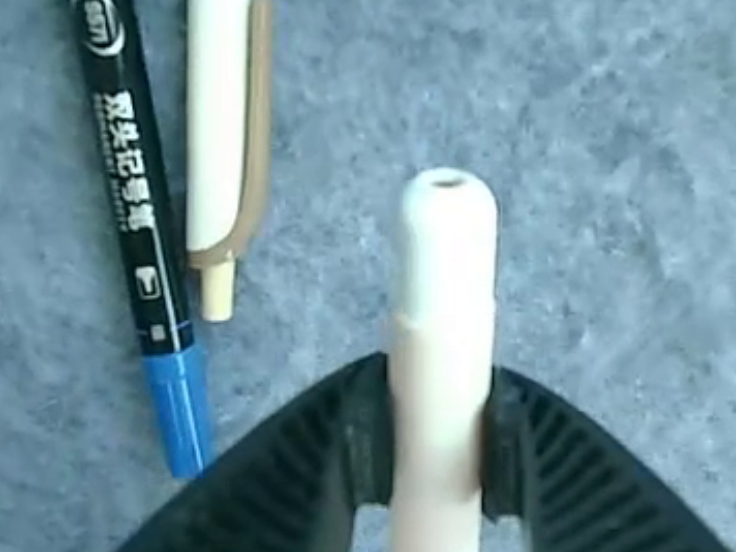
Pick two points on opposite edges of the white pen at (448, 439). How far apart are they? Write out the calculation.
Real size: about 1.1 cm
Opposite edges: (394, 436), (481, 441)
Apparent size = sqrt((481 - 394)^2 + (441 - 436)^2) = 87 px
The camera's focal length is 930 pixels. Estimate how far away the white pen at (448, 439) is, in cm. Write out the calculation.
Distance = focal length * real size / apparent size = 930 * 1.1 / 87 = 11.8 cm
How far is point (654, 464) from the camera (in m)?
0.196
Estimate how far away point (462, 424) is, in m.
0.120
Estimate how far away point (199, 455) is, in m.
0.179
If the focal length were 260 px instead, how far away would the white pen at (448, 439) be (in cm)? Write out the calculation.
Distance = focal length * real size / apparent size = 260 * 1.1 / 87 = 3.3 cm
